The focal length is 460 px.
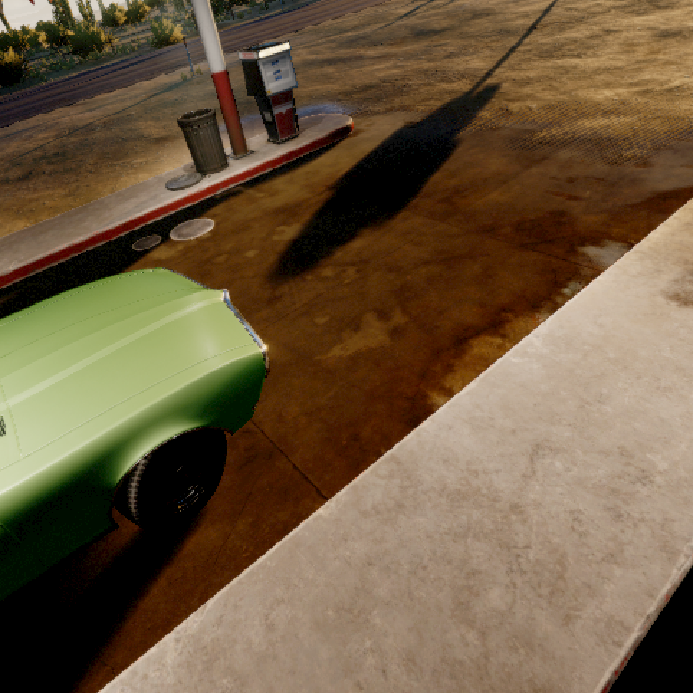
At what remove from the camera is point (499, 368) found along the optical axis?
345 centimetres

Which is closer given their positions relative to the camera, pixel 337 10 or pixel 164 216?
pixel 164 216

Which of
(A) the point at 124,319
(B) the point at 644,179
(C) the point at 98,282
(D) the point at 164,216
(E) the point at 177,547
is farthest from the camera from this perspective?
(D) the point at 164,216

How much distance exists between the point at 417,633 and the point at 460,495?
0.78m

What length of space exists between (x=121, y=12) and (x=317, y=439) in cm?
5321

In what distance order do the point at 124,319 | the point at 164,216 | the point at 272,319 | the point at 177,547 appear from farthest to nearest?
the point at 164,216 → the point at 272,319 → the point at 124,319 → the point at 177,547

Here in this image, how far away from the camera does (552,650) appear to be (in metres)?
2.13

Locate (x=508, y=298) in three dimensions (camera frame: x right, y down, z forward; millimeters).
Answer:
(1486, -451, 4385)

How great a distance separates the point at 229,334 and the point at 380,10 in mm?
21618

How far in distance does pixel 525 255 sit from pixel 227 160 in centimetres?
574

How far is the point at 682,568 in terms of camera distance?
2327 millimetres

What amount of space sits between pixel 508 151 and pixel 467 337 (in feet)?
14.5

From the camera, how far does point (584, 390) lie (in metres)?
3.21

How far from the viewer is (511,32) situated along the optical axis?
13045 millimetres

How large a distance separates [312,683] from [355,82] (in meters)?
12.6

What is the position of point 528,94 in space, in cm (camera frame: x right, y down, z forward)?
(345, -484, 901)

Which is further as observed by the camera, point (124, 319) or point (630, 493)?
point (124, 319)

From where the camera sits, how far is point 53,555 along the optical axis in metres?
2.48

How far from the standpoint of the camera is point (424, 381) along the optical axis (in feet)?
12.2

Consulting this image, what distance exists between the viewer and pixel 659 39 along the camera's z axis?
10.4m

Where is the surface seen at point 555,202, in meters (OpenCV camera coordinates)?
(2.48, -1.73, 5.67)

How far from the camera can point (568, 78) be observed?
941 cm
